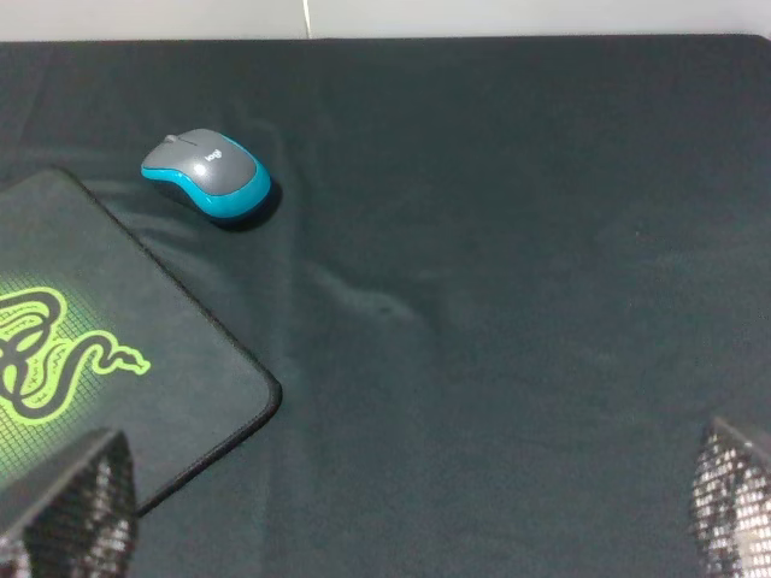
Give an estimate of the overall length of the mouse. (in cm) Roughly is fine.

8 cm

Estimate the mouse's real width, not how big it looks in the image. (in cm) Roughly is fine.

5 cm

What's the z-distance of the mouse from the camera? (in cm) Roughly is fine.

46 cm

